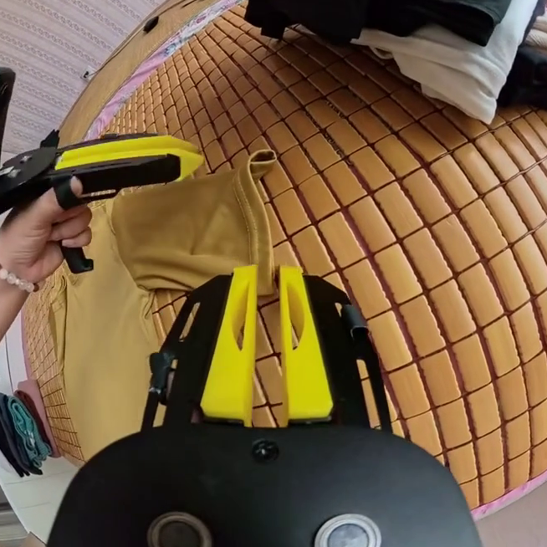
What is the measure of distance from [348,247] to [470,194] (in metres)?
0.10

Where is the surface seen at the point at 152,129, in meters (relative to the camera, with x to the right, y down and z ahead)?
(-0.189, -0.226, 0.297)

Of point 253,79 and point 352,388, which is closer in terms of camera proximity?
point 352,388

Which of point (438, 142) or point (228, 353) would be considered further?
point (438, 142)

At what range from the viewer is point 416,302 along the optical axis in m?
0.13

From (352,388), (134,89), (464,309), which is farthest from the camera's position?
(134,89)

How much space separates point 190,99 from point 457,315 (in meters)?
0.39

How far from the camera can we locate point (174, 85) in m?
0.30

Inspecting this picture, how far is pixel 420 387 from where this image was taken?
0.12 metres

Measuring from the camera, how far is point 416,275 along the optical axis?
0.440ft

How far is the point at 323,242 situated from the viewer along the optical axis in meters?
0.16

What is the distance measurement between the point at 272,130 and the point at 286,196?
0.08m

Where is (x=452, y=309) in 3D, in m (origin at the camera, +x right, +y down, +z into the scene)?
(0.112, 0.023, 0.122)

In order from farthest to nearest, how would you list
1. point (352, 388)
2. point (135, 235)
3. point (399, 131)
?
point (135, 235)
point (399, 131)
point (352, 388)

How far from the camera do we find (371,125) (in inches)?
6.07

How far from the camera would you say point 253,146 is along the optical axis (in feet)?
0.67

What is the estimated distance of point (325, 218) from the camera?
0.539 feet

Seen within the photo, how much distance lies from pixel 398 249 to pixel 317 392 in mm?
115

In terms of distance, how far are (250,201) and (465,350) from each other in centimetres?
18.7

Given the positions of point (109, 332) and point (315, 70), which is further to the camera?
point (109, 332)

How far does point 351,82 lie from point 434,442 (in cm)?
29.5

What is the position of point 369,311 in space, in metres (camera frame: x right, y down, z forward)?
(0.063, 0.025, 0.145)

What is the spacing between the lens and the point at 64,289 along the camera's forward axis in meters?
0.40
